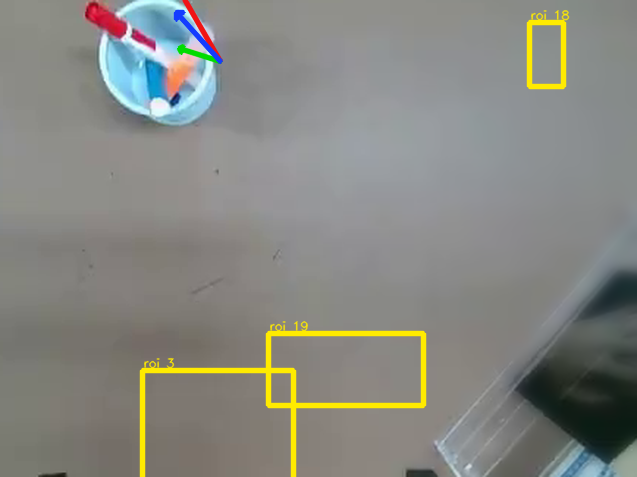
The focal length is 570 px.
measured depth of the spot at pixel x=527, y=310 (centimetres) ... 59.4
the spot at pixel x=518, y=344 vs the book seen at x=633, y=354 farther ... spot at pixel x=518, y=344
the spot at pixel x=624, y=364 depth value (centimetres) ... 50.4
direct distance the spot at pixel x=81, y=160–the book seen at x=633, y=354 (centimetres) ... 53.5
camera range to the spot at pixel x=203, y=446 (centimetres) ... 57.8
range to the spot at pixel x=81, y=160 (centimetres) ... 54.5
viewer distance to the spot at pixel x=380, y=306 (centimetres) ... 58.1
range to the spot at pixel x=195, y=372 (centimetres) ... 57.1
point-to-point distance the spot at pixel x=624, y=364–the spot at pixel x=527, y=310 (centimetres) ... 11.0
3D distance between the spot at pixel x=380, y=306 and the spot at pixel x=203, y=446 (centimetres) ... 23.8
